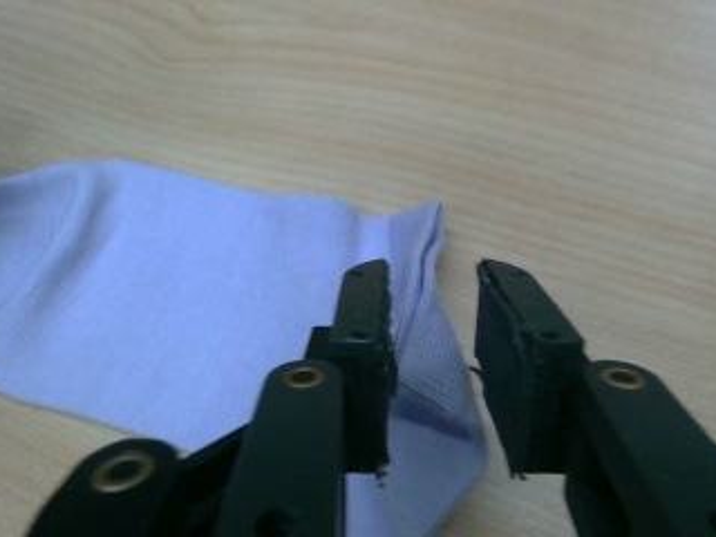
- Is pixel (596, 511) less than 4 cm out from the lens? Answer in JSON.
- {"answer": false}
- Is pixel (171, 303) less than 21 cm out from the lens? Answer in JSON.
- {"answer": true}
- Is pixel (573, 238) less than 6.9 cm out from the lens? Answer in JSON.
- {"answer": false}
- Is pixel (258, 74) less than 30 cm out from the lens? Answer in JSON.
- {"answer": true}
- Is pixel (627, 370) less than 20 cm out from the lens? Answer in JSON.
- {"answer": true}
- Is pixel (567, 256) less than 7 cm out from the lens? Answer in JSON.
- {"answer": false}
